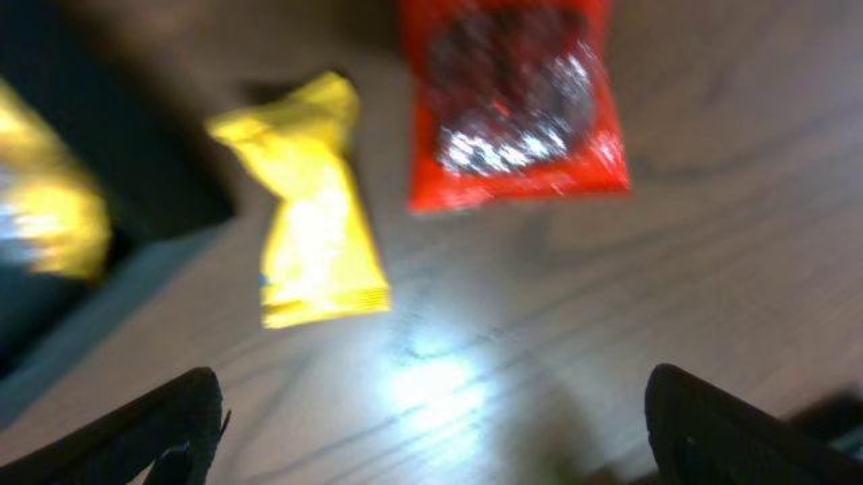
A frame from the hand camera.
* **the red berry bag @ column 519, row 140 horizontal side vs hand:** right
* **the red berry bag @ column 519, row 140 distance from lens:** 8.2 in
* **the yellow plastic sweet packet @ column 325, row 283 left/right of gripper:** left
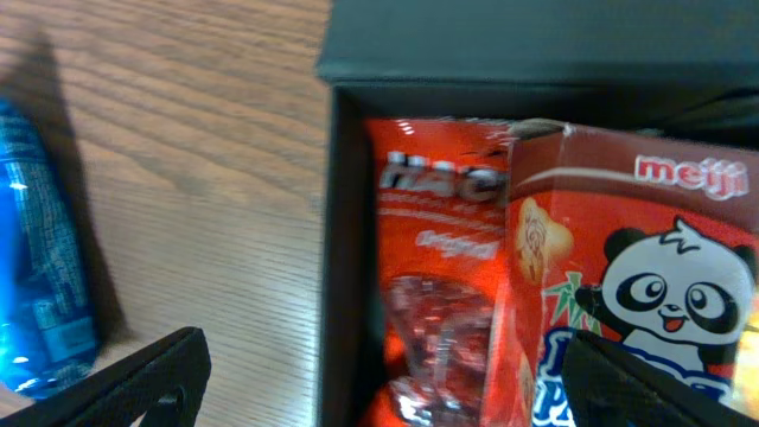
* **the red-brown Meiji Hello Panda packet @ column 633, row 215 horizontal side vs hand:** right
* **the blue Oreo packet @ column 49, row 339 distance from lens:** 7.9 in
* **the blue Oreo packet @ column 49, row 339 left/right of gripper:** left
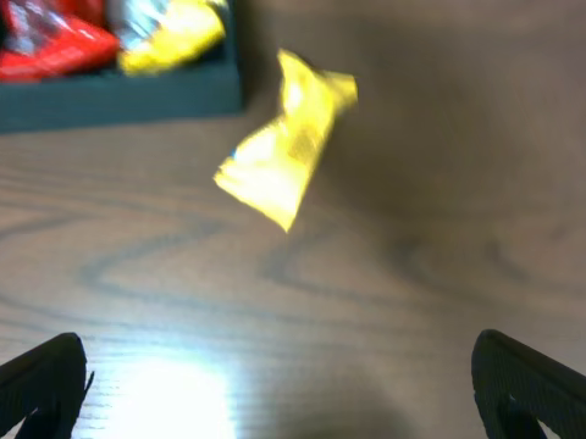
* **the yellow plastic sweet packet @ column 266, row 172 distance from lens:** 11.5 in
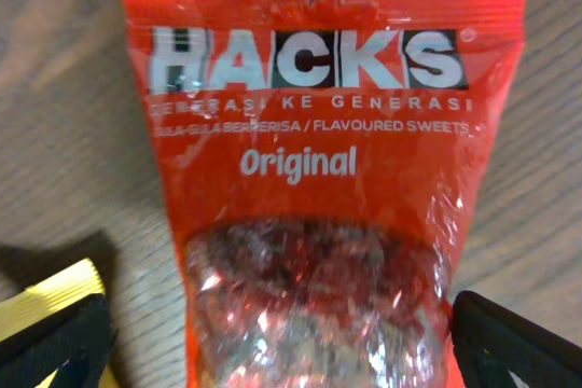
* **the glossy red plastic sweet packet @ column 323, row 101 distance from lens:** 3.5 in
